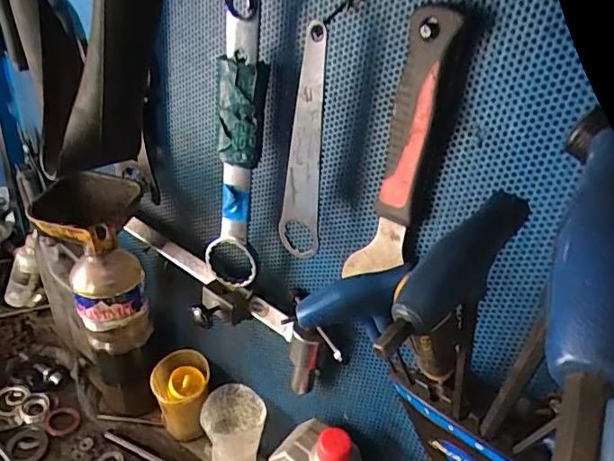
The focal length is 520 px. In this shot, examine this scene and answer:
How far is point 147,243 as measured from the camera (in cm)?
58.4

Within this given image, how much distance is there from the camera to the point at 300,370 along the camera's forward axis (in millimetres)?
489

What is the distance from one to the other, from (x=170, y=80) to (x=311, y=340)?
0.27m

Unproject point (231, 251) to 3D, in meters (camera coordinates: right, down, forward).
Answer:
(-0.077, 0.022, 0.536)

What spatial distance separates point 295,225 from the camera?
16.57 inches

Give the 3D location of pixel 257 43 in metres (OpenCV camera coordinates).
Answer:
(-0.038, -0.141, 0.392)

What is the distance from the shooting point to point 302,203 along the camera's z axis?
16.01 inches

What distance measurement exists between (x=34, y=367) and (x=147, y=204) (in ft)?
1.07

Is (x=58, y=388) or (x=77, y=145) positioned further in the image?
(x=58, y=388)

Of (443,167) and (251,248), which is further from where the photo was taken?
(251,248)

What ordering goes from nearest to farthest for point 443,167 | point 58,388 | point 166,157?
point 443,167, point 166,157, point 58,388

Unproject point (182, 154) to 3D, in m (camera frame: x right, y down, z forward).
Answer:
(-0.129, -0.079, 0.539)

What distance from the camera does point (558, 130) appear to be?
0.985 ft

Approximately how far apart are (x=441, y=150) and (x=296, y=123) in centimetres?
10.5

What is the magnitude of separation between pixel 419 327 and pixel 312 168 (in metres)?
0.20

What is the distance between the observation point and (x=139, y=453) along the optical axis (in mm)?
619

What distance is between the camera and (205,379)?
0.62 metres

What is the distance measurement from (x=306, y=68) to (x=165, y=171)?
258mm

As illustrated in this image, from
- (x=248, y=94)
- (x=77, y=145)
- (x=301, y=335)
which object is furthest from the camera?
(x=301, y=335)

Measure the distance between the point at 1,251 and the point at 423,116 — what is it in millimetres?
743

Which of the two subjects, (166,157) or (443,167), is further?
(166,157)

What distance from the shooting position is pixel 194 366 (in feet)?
2.09

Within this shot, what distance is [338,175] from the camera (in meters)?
0.41
